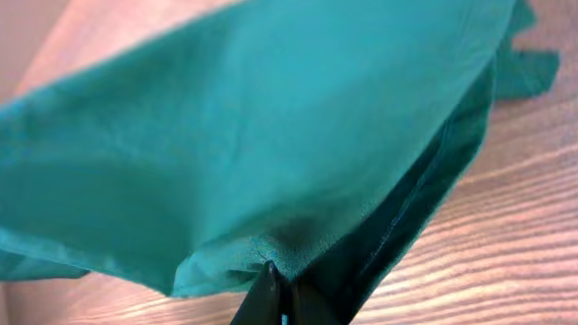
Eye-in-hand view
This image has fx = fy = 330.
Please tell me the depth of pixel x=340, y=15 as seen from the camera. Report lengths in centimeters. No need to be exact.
25 centimeters
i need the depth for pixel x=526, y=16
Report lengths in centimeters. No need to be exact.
21 centimeters
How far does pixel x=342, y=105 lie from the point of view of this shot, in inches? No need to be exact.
10 inches
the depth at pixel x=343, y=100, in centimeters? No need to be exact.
24 centimeters
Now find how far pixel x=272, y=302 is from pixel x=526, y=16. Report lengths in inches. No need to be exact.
10 inches
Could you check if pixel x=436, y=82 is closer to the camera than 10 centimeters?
no
